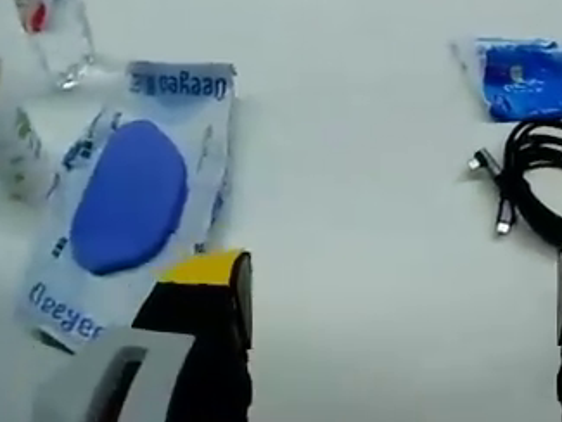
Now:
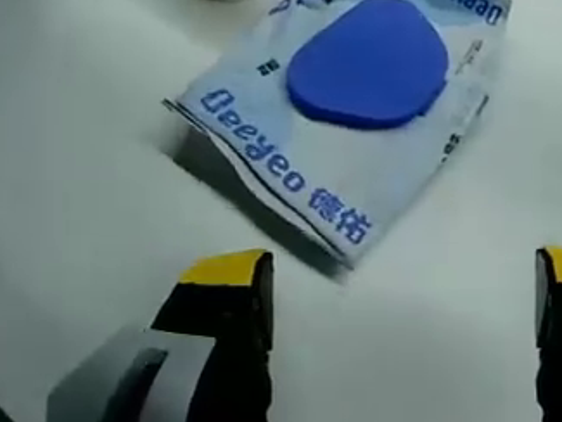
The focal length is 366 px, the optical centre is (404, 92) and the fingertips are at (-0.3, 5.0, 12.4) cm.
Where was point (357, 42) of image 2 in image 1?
[112, 185]
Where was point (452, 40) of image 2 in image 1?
[186, 139]
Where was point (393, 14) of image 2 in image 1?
[133, 140]
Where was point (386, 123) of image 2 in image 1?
[150, 253]
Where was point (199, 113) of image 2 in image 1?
[30, 310]
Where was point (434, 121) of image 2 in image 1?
[184, 233]
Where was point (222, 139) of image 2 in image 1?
[47, 326]
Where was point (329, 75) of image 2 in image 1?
[99, 229]
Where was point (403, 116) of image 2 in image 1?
[160, 239]
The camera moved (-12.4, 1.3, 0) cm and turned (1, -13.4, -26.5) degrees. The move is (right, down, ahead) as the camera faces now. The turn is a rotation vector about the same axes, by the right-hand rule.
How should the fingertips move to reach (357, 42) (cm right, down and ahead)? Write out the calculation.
Match in image 1: (112, 185)
Lens distortion: too large to triangulate
Depth ≈ 20.8 cm
Right of the camera = (x - centre x) · depth / focal length = (357 - 404) · 20.8 / 366 = -2.7 cm
Down from the camera = (y - centre y) · depth / focal length = (42 - 92) · 20.8 / 366 = -2.8 cm
From the fingertips = (right, down, depth) - fingertips = (-2.7, -2.8, 20.8) - (-0.3, 5.0, 12.4) = (-2.4, -7.8, 8.4) cm
Would closing now pinch that exact spot? no
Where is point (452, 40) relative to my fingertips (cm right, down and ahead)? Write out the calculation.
Match in image 1: (186, 139)
Lens distortion: too large to triangulate
Depth ≈ 24.4 cm
Right of the camera = (x - centre x) · depth / focal length = (452 - 404) · 24.4 / 366 = 3.2 cm
Down from the camera = (y - centre y) · depth / focal length = (40 - 92) · 24.4 / 366 = -3.5 cm
From the fingertips = (right, down, depth) - fingertips = (3.2, -3.5, 24.4) - (-0.3, 5.0, 12.4) = (3.5, -8.5, 12.0) cm
Would closing now pinch that exact spot? no
